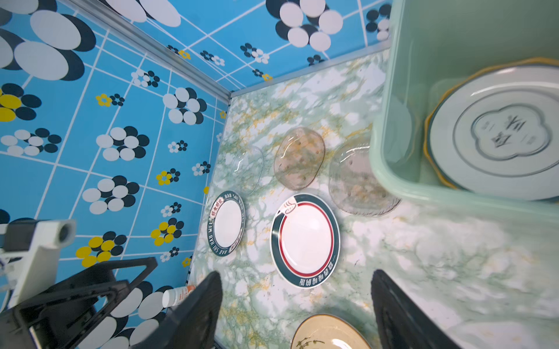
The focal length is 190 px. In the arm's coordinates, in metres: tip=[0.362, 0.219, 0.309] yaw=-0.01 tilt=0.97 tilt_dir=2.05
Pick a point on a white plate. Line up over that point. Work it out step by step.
White plate: at (499, 135)
Where the gripper would land: (392, 258)
Error right in the image ≈ 0.159 m
Error up in the image ≈ 0.150 m
Image right, in the arm's axes = (cos(yaw), sin(yaw)) = (cos(-0.01), sin(-0.01)) = (1.000, -0.010)
Image up, in the arm's axes = (-sin(yaw), cos(yaw)) = (0.010, 1.000)
Move = error right × image right + error up × image up = 0.159 × (1.000, -0.010) + 0.150 × (0.010, 1.000) = (0.161, 0.148) m
Goal = tip + move = (0.362, 0.219) + (0.161, 0.148) = (0.523, 0.367) m
Distance to move = √(0.161² + 0.148²) = 0.219 m
Already lined up (within 0.02 m)? 0.219 ≥ 0.02, so no
